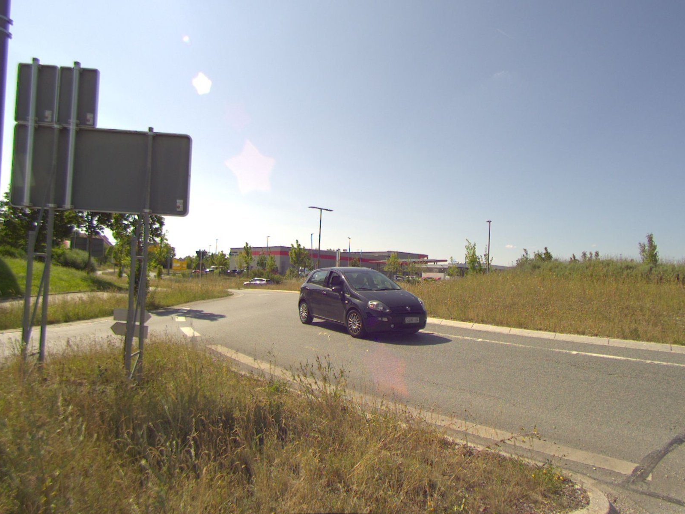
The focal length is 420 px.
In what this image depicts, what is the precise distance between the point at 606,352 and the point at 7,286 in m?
19.7

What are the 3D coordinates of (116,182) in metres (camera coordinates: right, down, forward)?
(-2.52, -0.80, 4.64)

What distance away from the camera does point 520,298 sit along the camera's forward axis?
539 inches

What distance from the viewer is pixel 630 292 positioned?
12.0 metres

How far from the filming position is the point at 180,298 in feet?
57.7

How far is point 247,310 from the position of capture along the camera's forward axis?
13419 mm

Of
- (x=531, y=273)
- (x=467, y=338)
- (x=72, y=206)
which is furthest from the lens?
(x=531, y=273)

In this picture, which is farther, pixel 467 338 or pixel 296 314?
pixel 296 314

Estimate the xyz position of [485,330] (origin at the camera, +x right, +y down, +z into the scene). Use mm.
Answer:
(3303, 1635, 9810)

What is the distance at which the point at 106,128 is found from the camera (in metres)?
4.65

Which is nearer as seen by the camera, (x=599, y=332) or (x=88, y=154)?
(x=88, y=154)

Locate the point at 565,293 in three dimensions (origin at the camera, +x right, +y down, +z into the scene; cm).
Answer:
(687, 109, 1315)

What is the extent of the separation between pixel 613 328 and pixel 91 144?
10.6m

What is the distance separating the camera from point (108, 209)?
459 centimetres

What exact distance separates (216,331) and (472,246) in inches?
2060

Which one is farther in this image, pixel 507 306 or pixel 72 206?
pixel 507 306

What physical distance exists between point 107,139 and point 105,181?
1.46 ft

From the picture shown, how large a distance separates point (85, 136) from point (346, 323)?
6064 mm

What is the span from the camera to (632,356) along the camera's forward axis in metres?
7.21

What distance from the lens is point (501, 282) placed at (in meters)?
16.2

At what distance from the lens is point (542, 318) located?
10.4 m

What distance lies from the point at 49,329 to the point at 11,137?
5660mm

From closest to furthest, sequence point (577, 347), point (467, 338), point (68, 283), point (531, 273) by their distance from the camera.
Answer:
point (577, 347), point (467, 338), point (531, 273), point (68, 283)
